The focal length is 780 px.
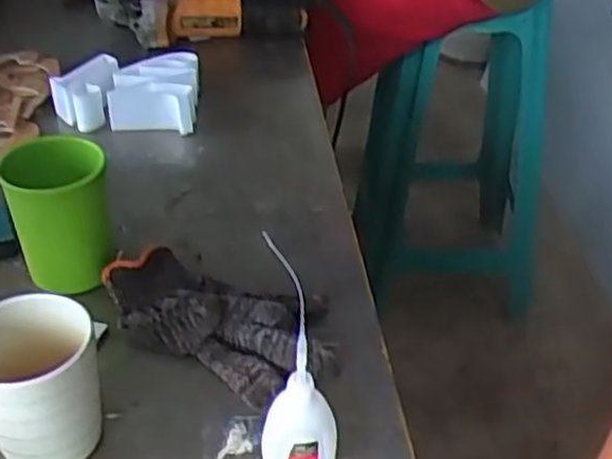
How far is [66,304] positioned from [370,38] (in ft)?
3.027

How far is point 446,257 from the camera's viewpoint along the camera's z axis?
1818mm

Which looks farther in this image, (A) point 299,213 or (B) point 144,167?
(B) point 144,167

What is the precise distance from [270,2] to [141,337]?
2.029 ft

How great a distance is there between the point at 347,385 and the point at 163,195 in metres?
0.303

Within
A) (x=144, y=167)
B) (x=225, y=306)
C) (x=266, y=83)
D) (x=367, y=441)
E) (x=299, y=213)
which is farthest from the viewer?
(x=266, y=83)

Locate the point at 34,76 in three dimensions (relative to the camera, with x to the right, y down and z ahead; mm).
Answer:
(-320, -180, 931)

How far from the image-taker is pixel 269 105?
878mm

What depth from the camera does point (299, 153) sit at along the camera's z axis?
803 millimetres

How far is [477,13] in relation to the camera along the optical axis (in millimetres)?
1386

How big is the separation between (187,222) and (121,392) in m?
0.215

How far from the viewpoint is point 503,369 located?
164.1 centimetres

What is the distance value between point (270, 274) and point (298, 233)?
2.72 inches

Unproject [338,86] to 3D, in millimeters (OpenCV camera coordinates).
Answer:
(55, -240, 1305)

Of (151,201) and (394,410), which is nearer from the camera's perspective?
(394,410)

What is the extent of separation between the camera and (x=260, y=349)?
0.547 m

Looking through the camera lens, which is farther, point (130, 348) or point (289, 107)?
point (289, 107)

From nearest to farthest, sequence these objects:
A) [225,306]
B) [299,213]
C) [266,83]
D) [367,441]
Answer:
[367,441], [225,306], [299,213], [266,83]

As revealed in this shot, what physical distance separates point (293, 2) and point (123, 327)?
614mm

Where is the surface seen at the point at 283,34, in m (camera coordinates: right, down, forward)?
(-0.031, -0.272, 1.089)

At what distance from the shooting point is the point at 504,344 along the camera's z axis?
1706 mm

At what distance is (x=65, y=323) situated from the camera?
485mm

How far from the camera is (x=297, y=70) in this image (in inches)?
39.93
